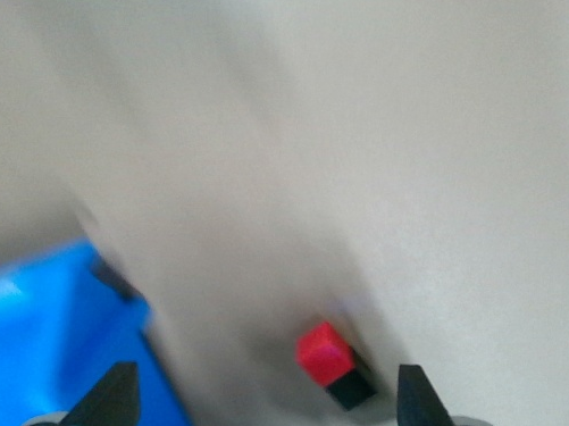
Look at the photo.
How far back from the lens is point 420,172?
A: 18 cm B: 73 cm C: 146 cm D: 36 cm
D
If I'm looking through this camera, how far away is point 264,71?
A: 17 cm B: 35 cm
B
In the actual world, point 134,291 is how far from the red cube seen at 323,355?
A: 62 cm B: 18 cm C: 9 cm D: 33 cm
B
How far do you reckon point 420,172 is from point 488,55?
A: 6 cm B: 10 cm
B
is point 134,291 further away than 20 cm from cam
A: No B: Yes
B
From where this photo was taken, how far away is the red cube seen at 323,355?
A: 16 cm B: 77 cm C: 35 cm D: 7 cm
C
